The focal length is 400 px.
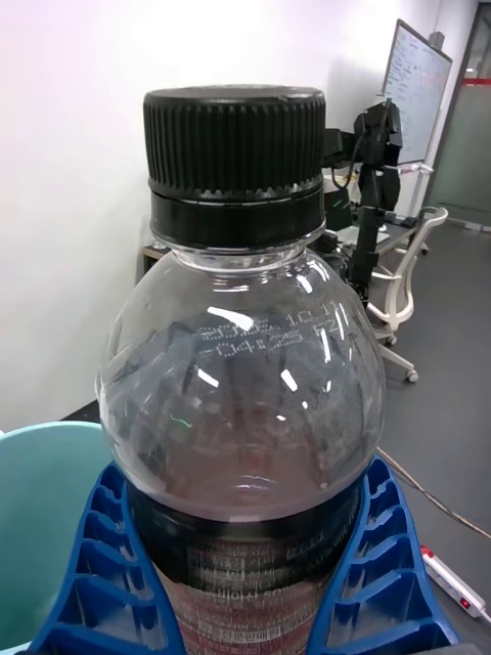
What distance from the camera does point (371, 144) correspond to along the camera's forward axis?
56.4cm

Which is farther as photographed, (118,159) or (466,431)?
(466,431)

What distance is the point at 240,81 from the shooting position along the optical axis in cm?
191.8

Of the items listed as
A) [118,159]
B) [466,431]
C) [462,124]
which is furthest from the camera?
[462,124]

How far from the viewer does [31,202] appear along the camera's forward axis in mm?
1320

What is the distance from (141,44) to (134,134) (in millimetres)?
302

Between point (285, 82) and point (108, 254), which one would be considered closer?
point (108, 254)

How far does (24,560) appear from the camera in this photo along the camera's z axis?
1.153 feet

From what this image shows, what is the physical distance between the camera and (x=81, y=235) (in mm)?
1519

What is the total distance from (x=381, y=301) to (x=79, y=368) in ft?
5.024

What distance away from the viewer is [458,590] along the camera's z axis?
124.7 centimetres

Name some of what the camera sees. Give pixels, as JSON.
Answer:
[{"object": "ridged black cap", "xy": [235, 143]}]

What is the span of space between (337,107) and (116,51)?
189.7 cm

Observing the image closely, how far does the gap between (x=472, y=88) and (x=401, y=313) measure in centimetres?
510.4

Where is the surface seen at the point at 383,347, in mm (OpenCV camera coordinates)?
(829, 98, 2352)

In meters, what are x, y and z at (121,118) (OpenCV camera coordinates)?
(-0.445, -0.787, 1.475)

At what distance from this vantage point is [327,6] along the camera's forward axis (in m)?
2.303

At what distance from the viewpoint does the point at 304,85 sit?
2.370 meters
